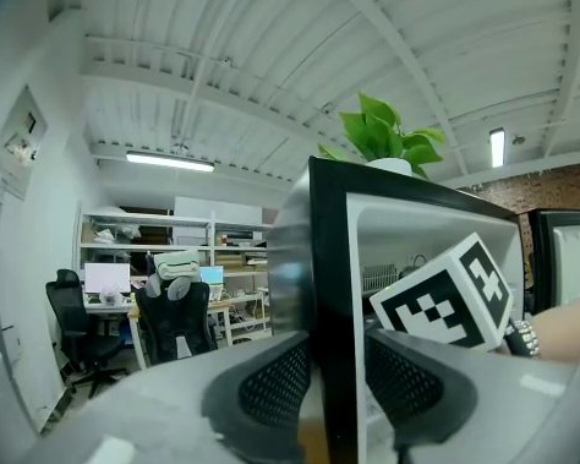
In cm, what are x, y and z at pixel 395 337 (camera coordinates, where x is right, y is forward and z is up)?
(5.5, 8.1, -5.8)

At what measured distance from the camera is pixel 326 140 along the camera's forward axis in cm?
255.7

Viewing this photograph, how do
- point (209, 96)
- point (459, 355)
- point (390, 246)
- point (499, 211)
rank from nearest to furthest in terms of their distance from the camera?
1. point (459, 355)
2. point (499, 211)
3. point (390, 246)
4. point (209, 96)

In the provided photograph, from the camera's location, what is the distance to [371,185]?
10.9cm

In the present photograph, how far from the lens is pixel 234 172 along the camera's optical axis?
11.456 ft

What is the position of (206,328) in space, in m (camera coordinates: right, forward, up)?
(-0.681, 1.344, -0.737)

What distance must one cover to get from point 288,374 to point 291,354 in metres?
0.011

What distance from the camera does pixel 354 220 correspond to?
0.105 m

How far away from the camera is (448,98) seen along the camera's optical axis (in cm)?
136.9

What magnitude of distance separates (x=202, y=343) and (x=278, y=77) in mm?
2478

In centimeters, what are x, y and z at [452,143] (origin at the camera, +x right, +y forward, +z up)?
(229.5, 191.4, 136.1)

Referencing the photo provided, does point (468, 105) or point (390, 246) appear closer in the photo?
point (390, 246)

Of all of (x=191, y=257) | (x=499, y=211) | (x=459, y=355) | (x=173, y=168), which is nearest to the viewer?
(x=459, y=355)

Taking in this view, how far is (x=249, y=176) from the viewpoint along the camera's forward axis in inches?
143.21

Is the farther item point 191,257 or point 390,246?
point 191,257

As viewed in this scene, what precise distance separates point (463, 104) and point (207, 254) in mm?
4286

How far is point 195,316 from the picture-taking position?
1.275 m

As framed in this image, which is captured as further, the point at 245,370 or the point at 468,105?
the point at 468,105

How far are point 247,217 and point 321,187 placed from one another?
425.5 cm

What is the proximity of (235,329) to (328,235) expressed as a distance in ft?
11.357

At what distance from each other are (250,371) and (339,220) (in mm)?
85

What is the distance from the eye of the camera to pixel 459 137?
6.280 feet

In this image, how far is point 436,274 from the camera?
0.285ft
